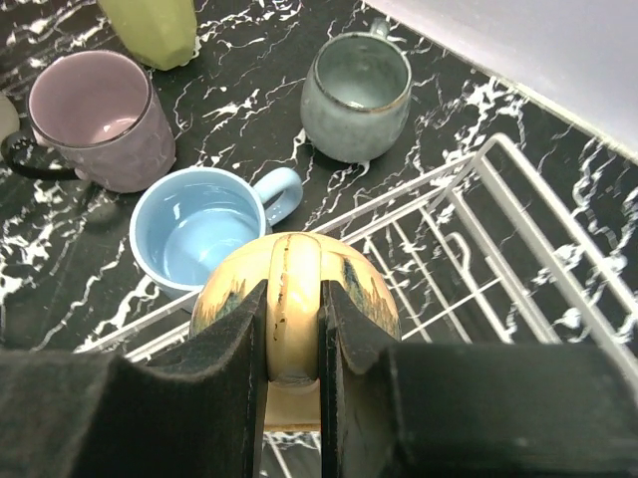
Work out which of pixel <467, 249> and pixel <80, 64> is closer to the camera.
pixel <80, 64>
Taking depth into account, what's the distance between pixel <542, 244> and pixel <115, 60> in inches? A rough figure will do.
around 13 in
Can you tell how far pixel <6, 305> is from the camera in inches? A rough figure will do.
around 13 in
How far is pixel <467, 249> located from pixel <80, 64> in inches? A rough figure will do.
around 14 in
I need the actual distance from pixel <478, 63> to pixel <46, 108>, not the on-screen one. Report lengths in inches. A rough figure will do.
around 17 in
For pixel <478, 63> and pixel <46, 108>, whose distance to the camera is larger?
pixel <478, 63>
camera to pixel <115, 60> distance pls
Report lengths in inches. A rough figure will do.
around 12 in
Looking at this photo, what's the depth of pixel <542, 244> in inches? A rough figure will do.
around 10 in
